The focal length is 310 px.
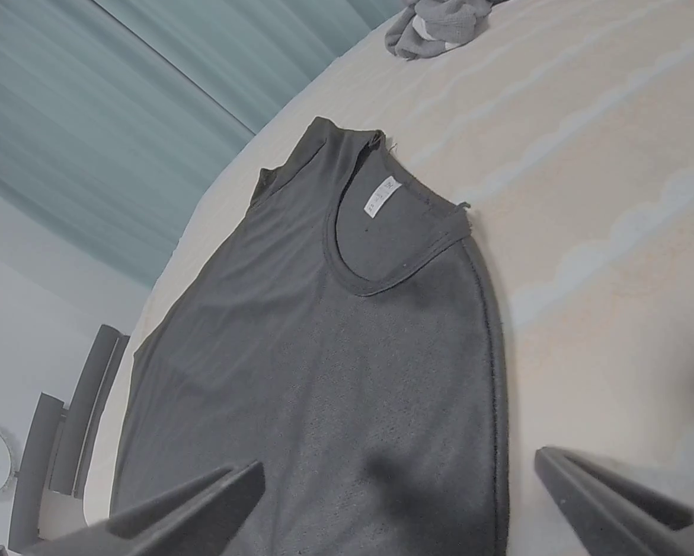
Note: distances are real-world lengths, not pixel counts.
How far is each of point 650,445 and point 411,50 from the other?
0.465 metres

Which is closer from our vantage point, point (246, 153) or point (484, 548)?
point (484, 548)

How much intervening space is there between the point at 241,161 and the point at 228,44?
75.6 cm

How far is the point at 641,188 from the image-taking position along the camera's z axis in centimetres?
9.2

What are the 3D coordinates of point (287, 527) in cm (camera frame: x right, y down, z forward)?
(-3.5, 12.5, 12.6)

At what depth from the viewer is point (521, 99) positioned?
0.582 feet

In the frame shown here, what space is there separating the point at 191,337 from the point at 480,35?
50.8 cm

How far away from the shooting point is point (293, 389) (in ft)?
0.588

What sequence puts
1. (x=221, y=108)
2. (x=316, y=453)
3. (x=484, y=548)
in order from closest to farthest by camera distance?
(x=484, y=548)
(x=316, y=453)
(x=221, y=108)

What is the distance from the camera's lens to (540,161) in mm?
139

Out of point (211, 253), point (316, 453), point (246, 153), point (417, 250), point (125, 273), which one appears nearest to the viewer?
point (316, 453)

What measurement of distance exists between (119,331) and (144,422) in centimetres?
222.8

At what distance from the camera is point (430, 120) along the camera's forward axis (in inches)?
9.57

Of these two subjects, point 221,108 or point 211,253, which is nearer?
point 211,253

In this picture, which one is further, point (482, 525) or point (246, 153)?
point (246, 153)

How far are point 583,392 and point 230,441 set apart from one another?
8.82 inches

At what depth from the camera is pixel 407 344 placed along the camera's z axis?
0.137 metres

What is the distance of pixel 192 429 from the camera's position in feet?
0.847

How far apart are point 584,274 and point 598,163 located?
0.064 metres

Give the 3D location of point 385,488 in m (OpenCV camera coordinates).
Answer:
(0.013, 0.083, 0.105)

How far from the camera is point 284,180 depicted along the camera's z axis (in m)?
0.408

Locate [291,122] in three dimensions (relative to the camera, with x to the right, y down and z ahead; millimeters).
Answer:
(-152, -406, 769)

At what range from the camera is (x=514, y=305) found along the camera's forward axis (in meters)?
0.112
